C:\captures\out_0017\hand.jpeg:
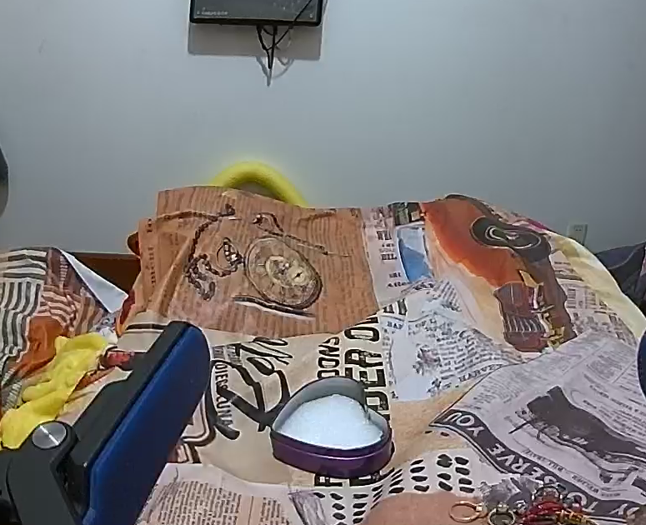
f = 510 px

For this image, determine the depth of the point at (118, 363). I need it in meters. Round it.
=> 0.5 metres
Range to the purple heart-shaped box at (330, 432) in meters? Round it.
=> 0.4 metres
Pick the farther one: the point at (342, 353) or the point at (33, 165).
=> The point at (33, 165)
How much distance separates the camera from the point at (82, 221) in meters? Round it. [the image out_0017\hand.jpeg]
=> 1.6 metres
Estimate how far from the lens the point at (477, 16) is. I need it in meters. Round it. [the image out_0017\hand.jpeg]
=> 1.5 metres
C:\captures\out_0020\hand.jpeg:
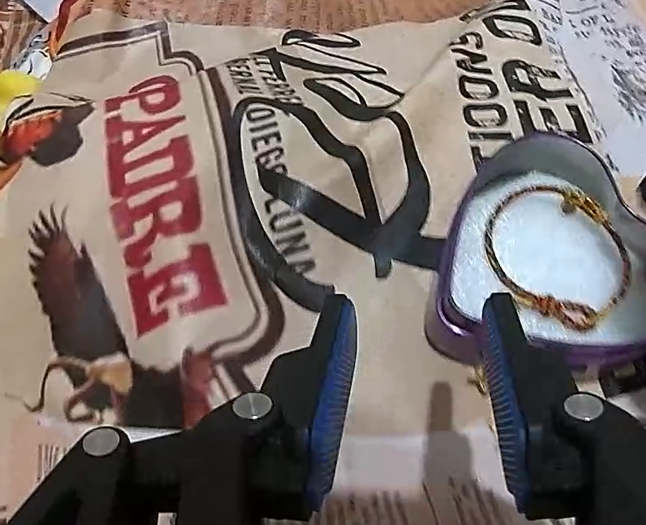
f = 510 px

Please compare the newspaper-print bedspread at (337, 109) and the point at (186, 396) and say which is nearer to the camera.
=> The point at (186, 396)
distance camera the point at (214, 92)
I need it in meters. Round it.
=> 0.2 metres
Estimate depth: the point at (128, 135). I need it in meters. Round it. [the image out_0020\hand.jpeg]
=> 0.2 metres
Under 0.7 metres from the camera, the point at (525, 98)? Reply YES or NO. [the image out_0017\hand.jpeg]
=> NO
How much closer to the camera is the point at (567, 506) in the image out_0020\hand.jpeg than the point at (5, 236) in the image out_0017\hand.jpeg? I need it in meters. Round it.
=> 1.6 metres
